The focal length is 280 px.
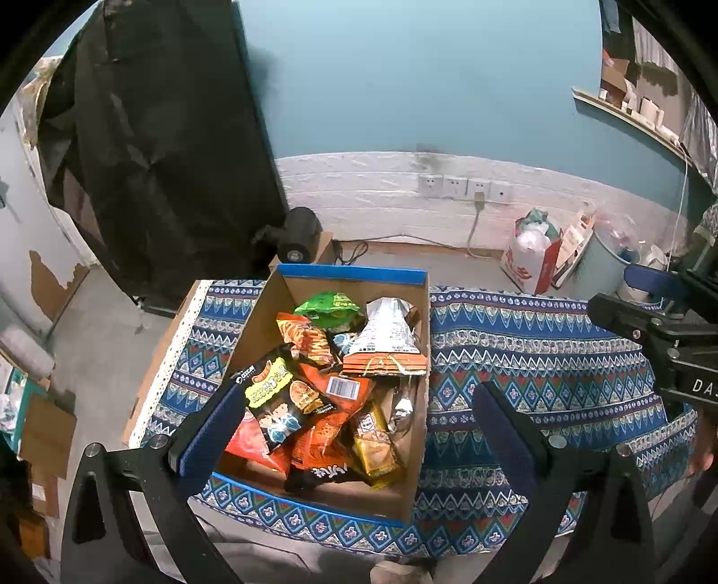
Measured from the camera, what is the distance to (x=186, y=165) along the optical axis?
49.0 centimetres

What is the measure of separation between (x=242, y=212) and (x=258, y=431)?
68.4 cm

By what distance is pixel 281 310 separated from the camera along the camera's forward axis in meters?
0.421

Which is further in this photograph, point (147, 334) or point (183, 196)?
point (147, 334)

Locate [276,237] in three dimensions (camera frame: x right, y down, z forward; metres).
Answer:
(-0.274, -0.219, 0.892)

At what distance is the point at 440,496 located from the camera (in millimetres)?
263

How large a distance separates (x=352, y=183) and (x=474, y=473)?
91.1 centimetres

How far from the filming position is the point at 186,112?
1.419 ft

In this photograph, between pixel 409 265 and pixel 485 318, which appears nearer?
pixel 485 318

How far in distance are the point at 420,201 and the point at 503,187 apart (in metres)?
0.307

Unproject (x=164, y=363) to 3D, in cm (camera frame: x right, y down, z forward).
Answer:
(-36.6, 11.6, 42.3)

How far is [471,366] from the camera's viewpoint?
35.7 centimetres

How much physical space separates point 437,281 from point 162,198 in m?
0.895

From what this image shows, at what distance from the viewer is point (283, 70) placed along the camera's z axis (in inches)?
23.63

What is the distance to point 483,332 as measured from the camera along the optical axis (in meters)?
0.396

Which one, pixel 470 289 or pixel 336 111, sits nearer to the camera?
pixel 470 289

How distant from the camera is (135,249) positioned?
0.552 meters
